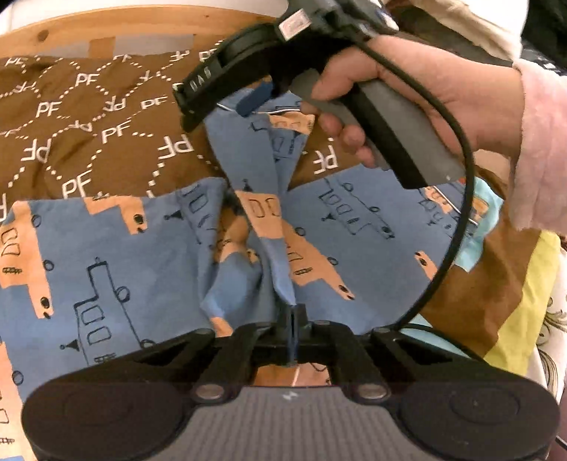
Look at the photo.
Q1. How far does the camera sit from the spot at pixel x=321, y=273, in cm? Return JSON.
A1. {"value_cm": 21.2}

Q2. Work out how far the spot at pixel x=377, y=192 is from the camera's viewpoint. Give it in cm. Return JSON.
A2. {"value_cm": 28.1}

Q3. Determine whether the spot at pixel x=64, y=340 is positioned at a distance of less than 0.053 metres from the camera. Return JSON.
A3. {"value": false}

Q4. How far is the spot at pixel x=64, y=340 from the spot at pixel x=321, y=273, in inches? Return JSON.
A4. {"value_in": 7.6}

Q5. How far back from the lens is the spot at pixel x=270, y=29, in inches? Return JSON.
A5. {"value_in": 5.2}

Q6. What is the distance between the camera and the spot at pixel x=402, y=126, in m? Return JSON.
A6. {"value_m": 0.143}

